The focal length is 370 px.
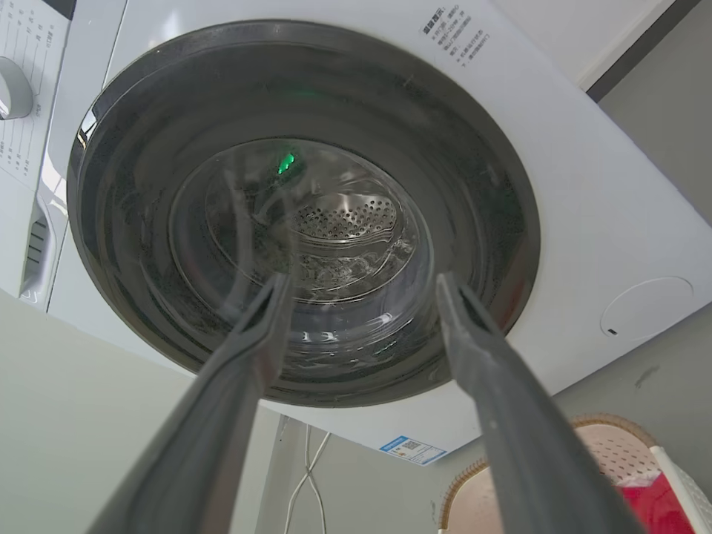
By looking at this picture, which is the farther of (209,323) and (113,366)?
(113,366)

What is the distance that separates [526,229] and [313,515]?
114.1cm

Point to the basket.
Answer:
(603, 449)

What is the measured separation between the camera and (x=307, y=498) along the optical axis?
1197 mm

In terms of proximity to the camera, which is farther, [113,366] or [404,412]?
[113,366]

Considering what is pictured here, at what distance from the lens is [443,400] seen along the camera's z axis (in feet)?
2.027

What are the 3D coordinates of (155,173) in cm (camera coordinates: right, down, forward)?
(-19.7, -9.2, 35.7)

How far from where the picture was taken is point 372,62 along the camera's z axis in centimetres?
27.4

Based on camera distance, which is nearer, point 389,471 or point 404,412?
point 404,412

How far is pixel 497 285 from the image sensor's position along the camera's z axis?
41.3 cm

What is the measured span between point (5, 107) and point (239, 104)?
0.265 m

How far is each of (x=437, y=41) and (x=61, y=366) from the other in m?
1.487

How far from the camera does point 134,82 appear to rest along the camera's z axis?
0.295 meters

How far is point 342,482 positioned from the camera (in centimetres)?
107.4

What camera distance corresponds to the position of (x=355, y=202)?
1.460 feet

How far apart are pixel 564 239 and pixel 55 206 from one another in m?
0.595

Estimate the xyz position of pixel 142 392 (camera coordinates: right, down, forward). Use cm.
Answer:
(-74.7, 43.9, 128.1)

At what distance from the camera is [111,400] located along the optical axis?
124.7cm
